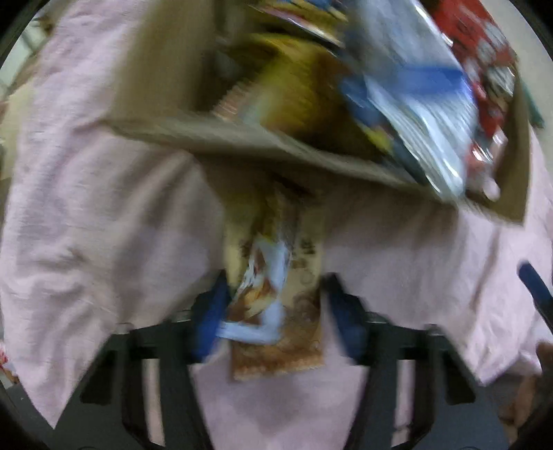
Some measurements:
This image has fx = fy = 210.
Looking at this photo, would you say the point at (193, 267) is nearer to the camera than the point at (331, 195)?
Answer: yes
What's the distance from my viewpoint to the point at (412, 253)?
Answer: approx. 14.1 centimetres
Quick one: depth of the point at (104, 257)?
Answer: approx. 9.2 centimetres
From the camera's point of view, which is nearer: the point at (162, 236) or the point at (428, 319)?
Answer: the point at (162, 236)
